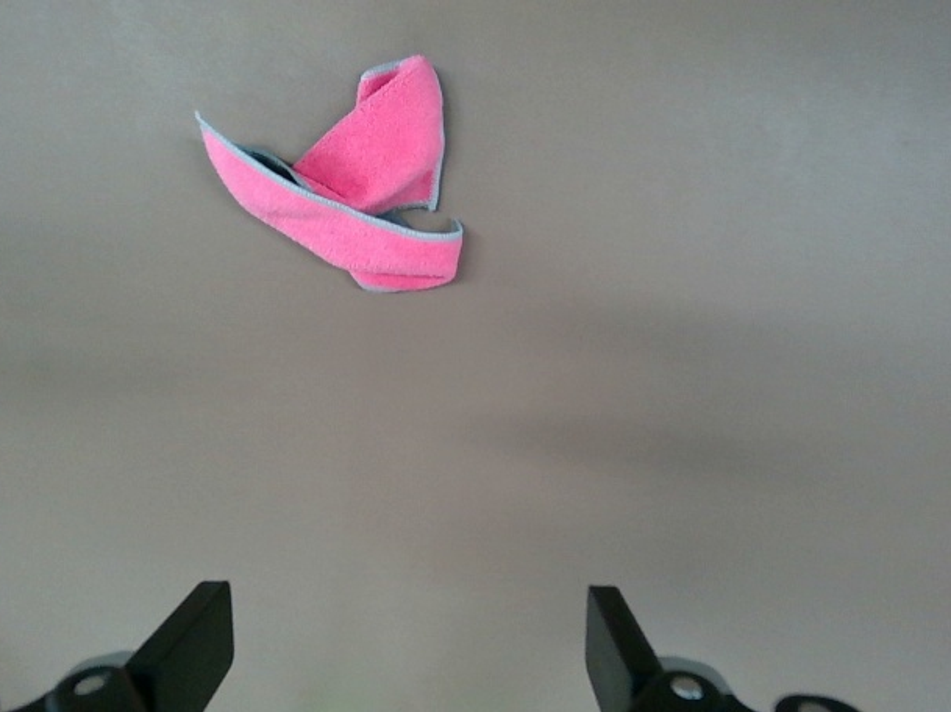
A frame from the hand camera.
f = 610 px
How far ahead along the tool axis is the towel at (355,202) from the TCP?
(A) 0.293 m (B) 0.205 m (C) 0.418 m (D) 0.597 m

A

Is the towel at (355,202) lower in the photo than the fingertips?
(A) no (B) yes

A

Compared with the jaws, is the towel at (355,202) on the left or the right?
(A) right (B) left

B

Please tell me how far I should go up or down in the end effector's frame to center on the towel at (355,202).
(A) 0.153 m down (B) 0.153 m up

B

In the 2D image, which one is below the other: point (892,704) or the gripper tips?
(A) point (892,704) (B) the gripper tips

A

